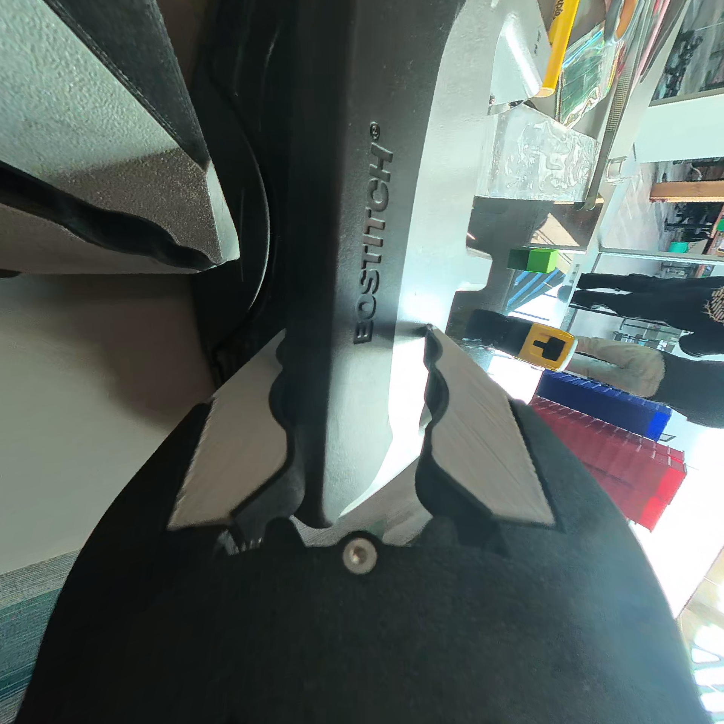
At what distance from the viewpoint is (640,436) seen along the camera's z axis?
2.739 metres

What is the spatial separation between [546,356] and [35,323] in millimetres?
424

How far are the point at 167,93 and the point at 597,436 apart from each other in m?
3.274

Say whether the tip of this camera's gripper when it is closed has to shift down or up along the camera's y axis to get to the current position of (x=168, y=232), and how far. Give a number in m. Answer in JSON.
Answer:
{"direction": "up", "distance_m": 0.022}

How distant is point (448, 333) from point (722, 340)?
246.4cm

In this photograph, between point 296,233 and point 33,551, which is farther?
point 33,551

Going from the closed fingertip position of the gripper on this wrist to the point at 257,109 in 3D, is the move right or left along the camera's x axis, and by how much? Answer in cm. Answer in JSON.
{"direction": "left", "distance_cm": 4.2}

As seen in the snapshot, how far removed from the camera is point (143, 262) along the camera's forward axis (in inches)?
3.71

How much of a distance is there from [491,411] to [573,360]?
339.6cm

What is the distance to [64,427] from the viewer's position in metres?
0.133

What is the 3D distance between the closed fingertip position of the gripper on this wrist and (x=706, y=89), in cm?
716.4

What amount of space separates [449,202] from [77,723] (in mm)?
162

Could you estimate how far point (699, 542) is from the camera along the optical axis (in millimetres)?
2992

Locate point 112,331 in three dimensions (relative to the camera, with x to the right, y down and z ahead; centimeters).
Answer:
(-11.0, -1.3, 13.4)

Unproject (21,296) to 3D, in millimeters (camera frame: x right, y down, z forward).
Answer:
(-125, -24, 112)

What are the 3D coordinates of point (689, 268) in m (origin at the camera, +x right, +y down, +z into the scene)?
(4.270, -1.218, 3.965)

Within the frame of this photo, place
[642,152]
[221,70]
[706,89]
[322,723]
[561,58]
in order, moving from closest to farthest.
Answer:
1. [322,723]
2. [221,70]
3. [561,58]
4. [642,152]
5. [706,89]

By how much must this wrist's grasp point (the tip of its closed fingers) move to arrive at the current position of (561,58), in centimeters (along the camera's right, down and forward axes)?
(17.2, -24.7, 10.8)

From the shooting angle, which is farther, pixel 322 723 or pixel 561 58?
pixel 561 58

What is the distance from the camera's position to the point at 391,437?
0.465ft

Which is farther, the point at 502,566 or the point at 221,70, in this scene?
the point at 221,70

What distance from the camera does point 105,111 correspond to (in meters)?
0.052

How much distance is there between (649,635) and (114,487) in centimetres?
20.3

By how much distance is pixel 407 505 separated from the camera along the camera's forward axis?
2304mm

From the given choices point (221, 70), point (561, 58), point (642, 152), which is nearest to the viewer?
point (221, 70)

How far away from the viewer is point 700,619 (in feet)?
10.402

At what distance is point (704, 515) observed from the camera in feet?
9.696
